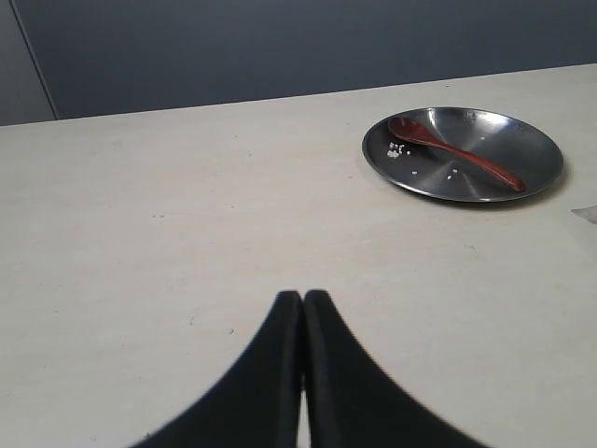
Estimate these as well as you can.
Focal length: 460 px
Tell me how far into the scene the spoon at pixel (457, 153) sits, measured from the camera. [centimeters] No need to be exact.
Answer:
48cm
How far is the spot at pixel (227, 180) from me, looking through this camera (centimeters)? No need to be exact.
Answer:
48cm
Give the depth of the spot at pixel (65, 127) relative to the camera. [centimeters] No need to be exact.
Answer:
61cm
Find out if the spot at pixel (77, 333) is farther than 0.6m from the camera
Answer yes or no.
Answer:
no
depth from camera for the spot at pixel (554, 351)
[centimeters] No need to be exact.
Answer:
30cm
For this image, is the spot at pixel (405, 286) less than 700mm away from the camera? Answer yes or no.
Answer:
yes
